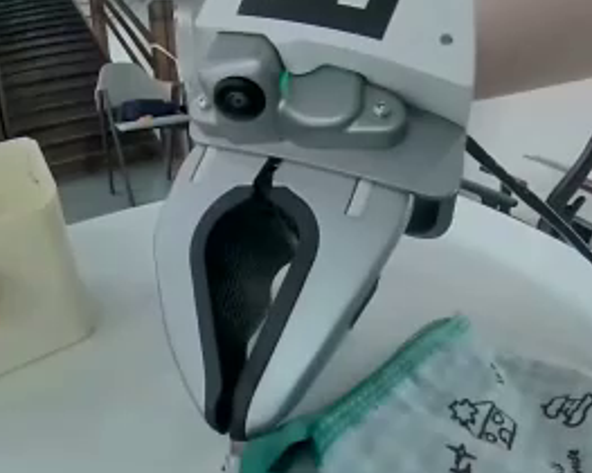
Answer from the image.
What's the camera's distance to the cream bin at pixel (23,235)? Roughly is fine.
12cm.
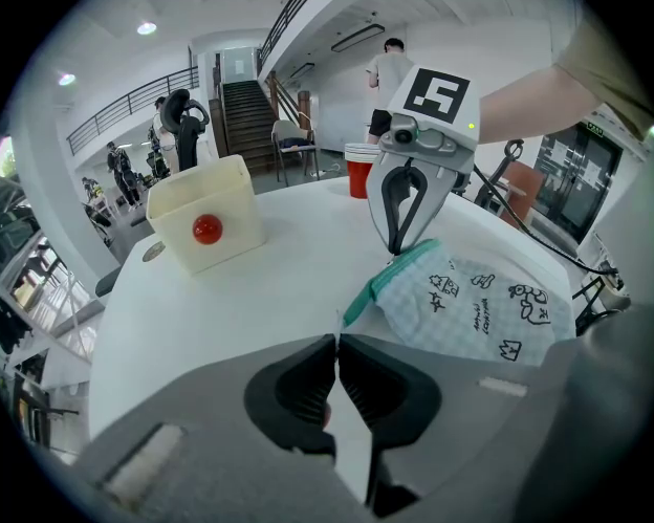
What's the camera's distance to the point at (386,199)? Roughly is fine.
15cm.
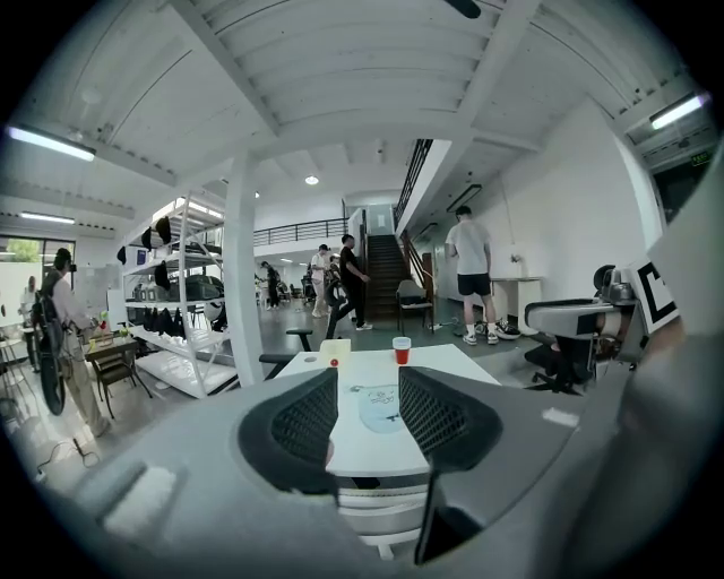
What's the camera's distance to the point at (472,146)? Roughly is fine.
172cm.
